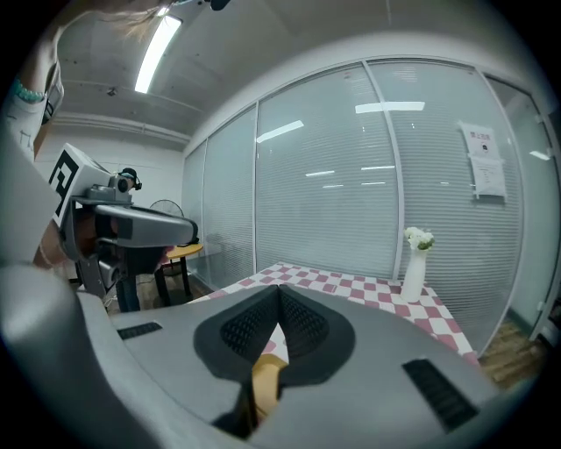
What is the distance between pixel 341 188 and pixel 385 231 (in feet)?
1.222

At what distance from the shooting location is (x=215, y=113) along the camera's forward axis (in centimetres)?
163.4

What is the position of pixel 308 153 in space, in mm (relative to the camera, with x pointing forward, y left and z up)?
(894, -196, 487)

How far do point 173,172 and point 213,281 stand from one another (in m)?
2.340

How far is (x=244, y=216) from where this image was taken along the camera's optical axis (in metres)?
1.264

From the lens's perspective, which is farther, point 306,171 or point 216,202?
point 216,202

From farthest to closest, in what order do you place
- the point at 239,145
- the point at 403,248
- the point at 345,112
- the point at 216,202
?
1. the point at 216,202
2. the point at 239,145
3. the point at 345,112
4. the point at 403,248

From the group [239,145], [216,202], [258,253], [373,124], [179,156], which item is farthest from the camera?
[179,156]

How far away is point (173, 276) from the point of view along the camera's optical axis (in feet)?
6.320

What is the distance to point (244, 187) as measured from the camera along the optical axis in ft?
4.147

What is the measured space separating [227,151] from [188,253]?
124.9 centimetres

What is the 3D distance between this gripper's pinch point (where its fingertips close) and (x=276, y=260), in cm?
101.3

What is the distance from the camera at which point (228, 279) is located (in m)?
1.491

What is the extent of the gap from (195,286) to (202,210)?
1.304 meters

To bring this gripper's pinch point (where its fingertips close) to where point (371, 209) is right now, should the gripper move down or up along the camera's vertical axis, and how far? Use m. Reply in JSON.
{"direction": "up", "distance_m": 0.121}

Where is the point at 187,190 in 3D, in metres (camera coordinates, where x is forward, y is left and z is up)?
(2.150, 1.793, 0.565)

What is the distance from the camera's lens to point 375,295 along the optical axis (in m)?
0.484

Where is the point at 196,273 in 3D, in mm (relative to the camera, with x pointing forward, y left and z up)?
(2091, 1571, -968)

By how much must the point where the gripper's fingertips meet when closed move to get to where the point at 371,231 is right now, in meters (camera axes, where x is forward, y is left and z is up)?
(0.590, -0.535, -0.009)

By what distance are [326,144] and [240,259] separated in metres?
1.304

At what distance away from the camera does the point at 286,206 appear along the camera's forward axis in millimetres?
1013

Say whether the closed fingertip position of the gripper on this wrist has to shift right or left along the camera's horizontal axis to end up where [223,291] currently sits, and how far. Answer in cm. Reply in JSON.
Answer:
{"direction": "left", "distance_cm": 27.6}

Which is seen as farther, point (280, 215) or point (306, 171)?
point (280, 215)

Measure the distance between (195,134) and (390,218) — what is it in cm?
316.5

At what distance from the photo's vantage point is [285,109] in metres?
0.984

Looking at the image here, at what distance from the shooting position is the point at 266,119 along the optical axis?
3.600 feet
